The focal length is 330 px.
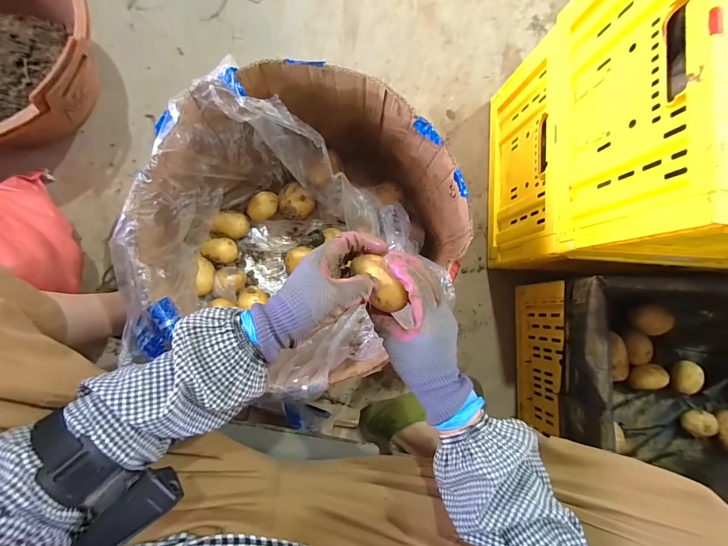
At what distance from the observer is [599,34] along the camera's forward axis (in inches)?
18.45

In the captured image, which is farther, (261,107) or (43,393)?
(261,107)

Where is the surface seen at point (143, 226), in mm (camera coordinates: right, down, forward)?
(-272, -57, 412)

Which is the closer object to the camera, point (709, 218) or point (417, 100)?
point (709, 218)

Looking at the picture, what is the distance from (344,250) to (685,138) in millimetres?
367

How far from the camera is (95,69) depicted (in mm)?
646

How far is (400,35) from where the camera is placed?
75.8 cm

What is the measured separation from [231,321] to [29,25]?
0.81 metres

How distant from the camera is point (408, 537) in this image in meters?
0.34

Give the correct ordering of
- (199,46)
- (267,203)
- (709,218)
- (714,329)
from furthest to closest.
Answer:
(714,329) → (199,46) → (267,203) → (709,218)

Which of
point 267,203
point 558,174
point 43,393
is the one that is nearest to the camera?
point 43,393

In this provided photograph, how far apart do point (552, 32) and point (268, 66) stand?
0.47 meters

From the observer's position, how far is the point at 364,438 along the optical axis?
0.65 meters

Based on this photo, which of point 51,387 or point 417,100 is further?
point 417,100

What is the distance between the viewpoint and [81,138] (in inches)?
25.28

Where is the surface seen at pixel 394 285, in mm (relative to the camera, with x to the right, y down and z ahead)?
(31, 13, 335)

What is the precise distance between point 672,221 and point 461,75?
585mm

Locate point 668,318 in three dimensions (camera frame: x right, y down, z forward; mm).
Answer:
(661, 99, 724)

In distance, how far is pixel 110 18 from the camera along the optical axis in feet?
2.18

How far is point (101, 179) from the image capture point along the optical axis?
635 mm

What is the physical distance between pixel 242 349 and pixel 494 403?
61.3cm

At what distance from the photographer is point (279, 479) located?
14.35 inches

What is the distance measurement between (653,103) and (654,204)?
122 millimetres
